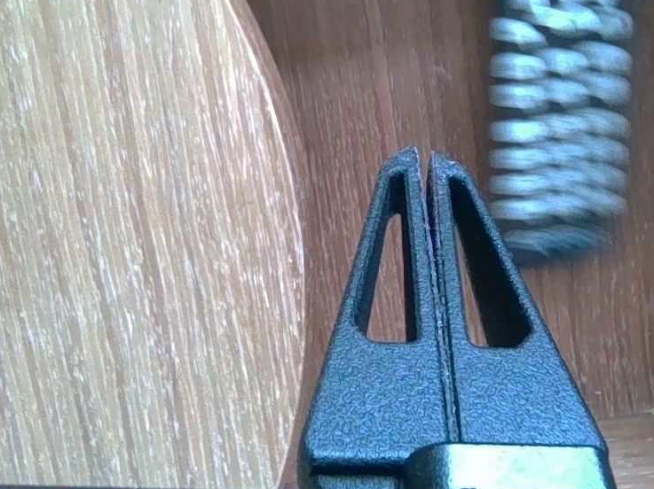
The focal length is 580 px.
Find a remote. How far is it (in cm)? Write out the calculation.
Position in the image: (562, 65)
Opposite edges: (490, 63), (632, 63)
Apparent size = 632 - 490 = 142 px
Actual size ≈ 5.6 cm
Distance = focal length · actual size / apparent size = 580 · 5.6 / 142 = 22.9 cm
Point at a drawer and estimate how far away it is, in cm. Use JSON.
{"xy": [375, 21], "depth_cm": 25.6}
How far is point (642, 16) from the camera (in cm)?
24.5
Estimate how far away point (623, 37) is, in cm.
22.8
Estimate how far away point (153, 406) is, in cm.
17.1
